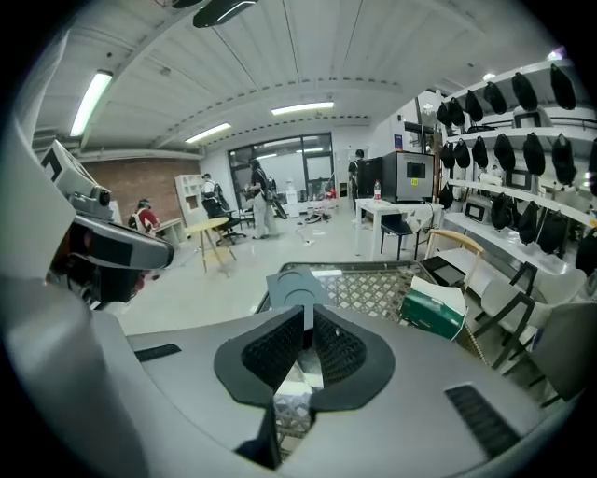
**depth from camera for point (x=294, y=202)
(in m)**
Approx. 4.04 metres

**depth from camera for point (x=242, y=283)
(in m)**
Approx. 1.56 metres

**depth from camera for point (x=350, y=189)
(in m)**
Approx. 3.71 metres

